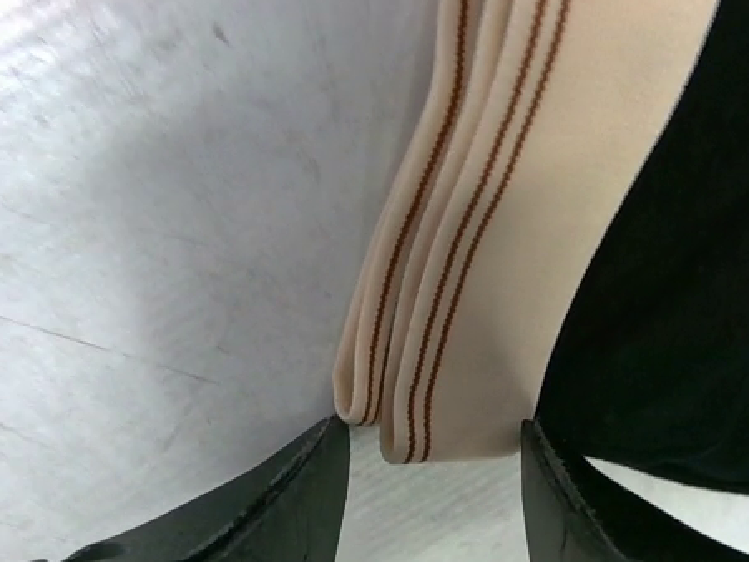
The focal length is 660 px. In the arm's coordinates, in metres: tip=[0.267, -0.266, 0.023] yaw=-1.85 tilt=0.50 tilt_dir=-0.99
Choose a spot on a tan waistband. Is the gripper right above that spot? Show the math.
Tan waistband: at (487, 246)
Where the gripper would land: (435, 426)
Offset right in the picture ~ 0.010 m
Offset up in the picture ~ 0.044 m
Picture right, in the arm's axes = (cos(yaw), sin(yaw)) = (cos(-1.85), sin(-1.85)) = (-0.276, -0.961)
Picture up, in the arm's axes = (-sin(yaw), cos(yaw)) = (0.961, -0.276)
Move = offset right * picture right + offset up * picture up = 0.010 * (-0.276, -0.961) + 0.044 * (0.961, -0.276) = (0.040, -0.022) m
Target = tip + move = (0.267, -0.266) + (0.040, -0.022) = (0.307, -0.288) m
Length of the move = sqrt(0.040**2 + (-0.022)**2) = 0.046 m
Lined up (within 0.02 m)? 0.046 >= 0.02, so no
